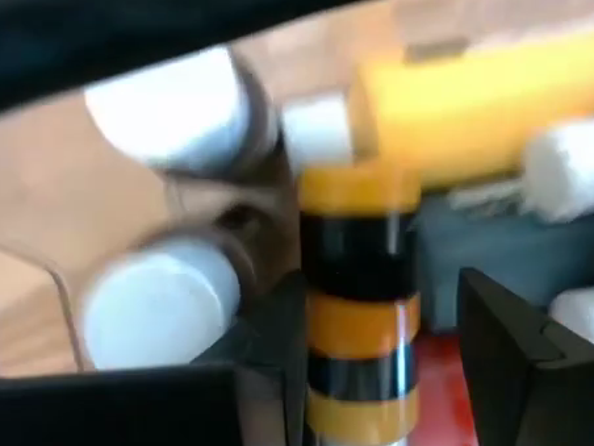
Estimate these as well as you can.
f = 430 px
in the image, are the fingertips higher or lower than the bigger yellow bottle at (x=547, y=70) Lower.
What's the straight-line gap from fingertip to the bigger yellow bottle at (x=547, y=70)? 7.8 centimetres.
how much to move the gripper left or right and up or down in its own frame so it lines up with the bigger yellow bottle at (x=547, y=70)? 4.8 centimetres right and 5.4 centimetres up.
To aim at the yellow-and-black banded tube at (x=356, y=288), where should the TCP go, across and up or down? 0.6 centimetres left and 0.6 centimetres up.
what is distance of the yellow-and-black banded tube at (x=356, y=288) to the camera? 10.1 centimetres.
